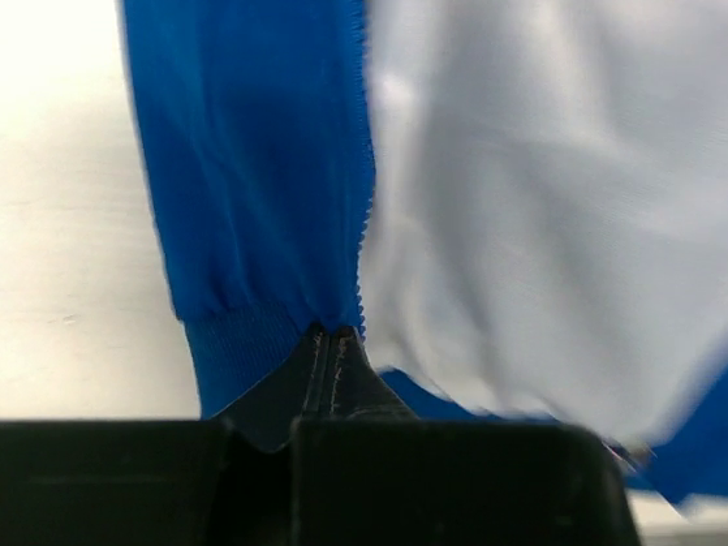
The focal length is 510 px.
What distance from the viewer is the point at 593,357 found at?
19.6 cm

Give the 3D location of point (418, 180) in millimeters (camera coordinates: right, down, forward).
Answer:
(19, -32, 180)

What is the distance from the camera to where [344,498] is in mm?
31

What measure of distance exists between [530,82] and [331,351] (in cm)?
10.5

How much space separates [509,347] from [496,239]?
0.150 ft

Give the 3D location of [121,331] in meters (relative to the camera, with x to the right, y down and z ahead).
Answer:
(-0.096, 0.023, 0.200)

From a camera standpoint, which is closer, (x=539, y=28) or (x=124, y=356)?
(x=539, y=28)

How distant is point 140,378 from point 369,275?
105 mm

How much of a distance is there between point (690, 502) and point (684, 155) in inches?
7.64

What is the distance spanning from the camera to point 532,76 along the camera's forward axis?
158mm

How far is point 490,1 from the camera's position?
15.3 cm

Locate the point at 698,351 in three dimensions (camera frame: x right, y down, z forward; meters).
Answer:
(0.123, 0.029, 0.188)

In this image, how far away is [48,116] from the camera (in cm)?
16.7

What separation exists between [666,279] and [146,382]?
201 mm

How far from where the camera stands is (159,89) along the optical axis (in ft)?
0.512

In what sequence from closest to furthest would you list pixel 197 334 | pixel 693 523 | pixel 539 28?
pixel 539 28 → pixel 197 334 → pixel 693 523

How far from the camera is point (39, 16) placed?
15.6 centimetres

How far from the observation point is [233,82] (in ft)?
0.480

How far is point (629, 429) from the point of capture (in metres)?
0.212

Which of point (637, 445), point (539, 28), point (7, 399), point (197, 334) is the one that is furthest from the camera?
point (637, 445)

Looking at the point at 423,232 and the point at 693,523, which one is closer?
the point at 423,232

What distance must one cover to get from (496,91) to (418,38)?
0.097 ft

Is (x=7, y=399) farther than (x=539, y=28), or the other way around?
(x=7, y=399)
